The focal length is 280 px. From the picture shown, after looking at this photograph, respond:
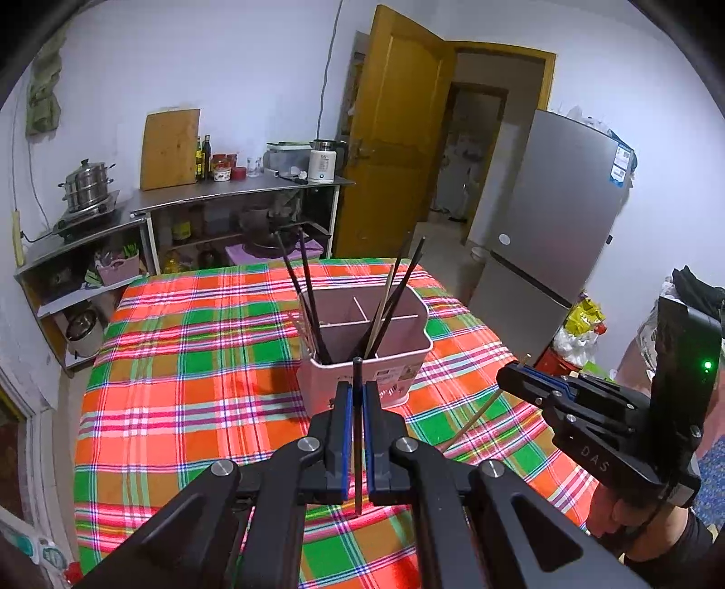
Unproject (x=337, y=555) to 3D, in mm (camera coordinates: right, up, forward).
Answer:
(-23, -247, 209)

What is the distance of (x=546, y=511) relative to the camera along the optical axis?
4.5cm

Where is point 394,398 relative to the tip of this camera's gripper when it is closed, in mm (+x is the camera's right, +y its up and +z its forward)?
(49, -78, 244)

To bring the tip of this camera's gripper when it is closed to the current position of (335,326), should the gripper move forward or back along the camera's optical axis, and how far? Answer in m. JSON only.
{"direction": "forward", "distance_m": 0.179}

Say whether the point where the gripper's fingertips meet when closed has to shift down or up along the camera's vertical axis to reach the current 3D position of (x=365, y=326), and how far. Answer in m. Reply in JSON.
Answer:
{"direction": "up", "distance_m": 0.024}

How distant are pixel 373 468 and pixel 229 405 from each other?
1.038ft

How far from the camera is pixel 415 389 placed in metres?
0.407

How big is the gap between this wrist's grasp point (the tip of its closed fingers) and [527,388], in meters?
0.116

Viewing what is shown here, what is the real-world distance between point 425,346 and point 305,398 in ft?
0.552

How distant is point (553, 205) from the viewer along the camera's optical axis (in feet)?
2.962

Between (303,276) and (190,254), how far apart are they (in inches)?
48.53

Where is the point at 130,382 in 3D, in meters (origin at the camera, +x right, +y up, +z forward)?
(-0.338, -0.096, 0.300)

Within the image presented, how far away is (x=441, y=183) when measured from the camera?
3.370 m

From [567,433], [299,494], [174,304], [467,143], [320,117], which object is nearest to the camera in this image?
[299,494]

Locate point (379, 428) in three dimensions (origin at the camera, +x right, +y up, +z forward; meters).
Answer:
(0.006, -0.037, 0.088)

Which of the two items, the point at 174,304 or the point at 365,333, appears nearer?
the point at 365,333

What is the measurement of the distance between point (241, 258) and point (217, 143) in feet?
2.360

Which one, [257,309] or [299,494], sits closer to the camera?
[299,494]

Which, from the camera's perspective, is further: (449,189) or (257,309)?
(449,189)

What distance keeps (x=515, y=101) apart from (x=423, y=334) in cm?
314.3

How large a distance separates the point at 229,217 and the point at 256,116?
650 millimetres

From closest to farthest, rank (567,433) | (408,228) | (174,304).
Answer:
(567,433) → (174,304) → (408,228)

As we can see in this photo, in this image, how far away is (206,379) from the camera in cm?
34.4

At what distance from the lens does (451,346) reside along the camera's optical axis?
19.35 inches

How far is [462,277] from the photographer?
2.392 m

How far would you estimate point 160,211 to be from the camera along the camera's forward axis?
111.2 centimetres

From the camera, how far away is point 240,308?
0.475 meters
